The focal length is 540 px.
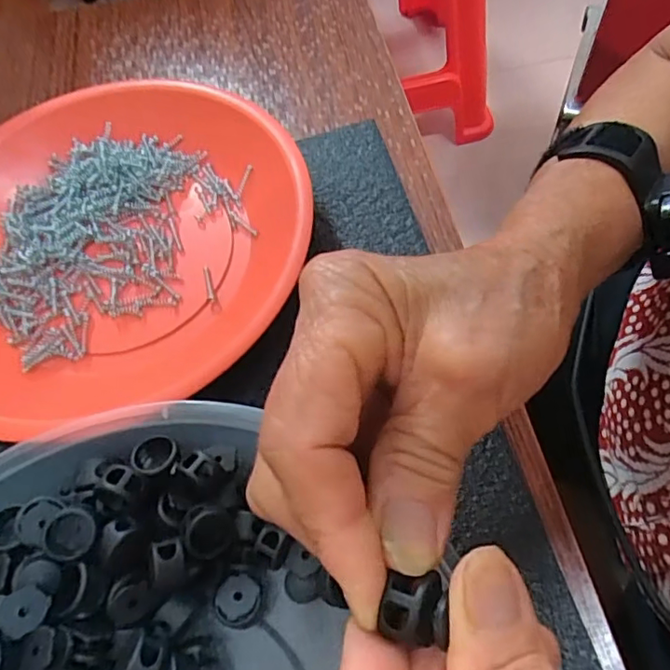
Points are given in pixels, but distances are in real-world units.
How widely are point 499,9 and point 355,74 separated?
0.792 meters

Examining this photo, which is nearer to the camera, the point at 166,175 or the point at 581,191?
the point at 581,191

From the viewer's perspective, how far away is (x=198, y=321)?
26.6 centimetres

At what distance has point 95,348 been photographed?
10.61 inches

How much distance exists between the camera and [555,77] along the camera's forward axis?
97.7 centimetres

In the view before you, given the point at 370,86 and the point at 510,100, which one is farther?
the point at 510,100

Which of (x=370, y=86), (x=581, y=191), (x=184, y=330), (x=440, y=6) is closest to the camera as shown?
(x=581, y=191)

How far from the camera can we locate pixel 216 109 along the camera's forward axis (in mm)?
297

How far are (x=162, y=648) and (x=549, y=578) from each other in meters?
0.136

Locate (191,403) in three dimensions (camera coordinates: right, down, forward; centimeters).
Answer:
(-5.3, 2.5, 21.6)

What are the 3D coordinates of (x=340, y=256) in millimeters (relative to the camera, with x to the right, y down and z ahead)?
(2, -21, 143)

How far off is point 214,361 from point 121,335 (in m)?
0.062

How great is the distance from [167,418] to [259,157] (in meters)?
0.146

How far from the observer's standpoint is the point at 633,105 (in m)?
0.234

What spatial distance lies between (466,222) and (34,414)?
0.864 metres

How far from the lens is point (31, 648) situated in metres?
0.188

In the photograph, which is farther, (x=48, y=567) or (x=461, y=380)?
(x=48, y=567)

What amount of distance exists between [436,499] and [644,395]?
20.7 centimetres

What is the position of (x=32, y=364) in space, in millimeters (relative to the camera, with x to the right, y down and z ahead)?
(-136, 12, 267)

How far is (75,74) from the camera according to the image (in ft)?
1.237

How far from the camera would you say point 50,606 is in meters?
0.194

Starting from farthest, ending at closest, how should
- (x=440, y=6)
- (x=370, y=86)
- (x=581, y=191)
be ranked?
1. (x=440, y=6)
2. (x=370, y=86)
3. (x=581, y=191)

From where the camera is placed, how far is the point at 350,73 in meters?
0.346
